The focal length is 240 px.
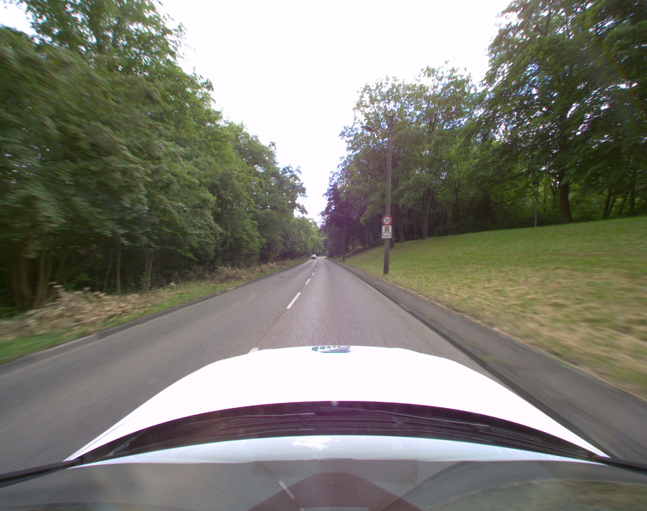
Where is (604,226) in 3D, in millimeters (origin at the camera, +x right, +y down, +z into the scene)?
(12222, -1219, 10683)

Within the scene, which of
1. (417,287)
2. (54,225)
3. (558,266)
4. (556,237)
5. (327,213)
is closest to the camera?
(54,225)

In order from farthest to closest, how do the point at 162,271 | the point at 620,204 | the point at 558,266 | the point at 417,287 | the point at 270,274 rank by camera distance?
the point at 620,204 > the point at 270,274 > the point at 162,271 > the point at 417,287 > the point at 558,266

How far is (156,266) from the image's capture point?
1141 centimetres

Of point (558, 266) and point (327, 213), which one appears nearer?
point (558, 266)

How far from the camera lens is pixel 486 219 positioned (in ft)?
99.8

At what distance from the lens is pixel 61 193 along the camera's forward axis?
580 cm

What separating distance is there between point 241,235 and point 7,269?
10.5 m

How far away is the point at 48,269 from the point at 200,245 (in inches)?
237

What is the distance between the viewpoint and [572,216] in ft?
67.3

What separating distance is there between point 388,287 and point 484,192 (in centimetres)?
2635

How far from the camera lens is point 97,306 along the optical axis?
17.7ft

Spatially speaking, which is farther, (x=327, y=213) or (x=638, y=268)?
(x=327, y=213)

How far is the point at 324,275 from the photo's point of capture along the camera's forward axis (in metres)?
18.9

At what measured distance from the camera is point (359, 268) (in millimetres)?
24693

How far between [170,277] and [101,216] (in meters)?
7.82

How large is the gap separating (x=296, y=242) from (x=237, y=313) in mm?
44833

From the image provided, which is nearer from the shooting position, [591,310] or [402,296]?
[591,310]

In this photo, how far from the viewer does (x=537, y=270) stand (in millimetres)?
7584

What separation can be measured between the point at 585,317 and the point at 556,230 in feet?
37.6

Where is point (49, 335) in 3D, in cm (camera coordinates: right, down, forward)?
(-498, 144, 432)

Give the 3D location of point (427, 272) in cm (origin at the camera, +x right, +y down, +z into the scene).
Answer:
(508, 91, 1229)

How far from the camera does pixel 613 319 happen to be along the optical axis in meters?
3.99
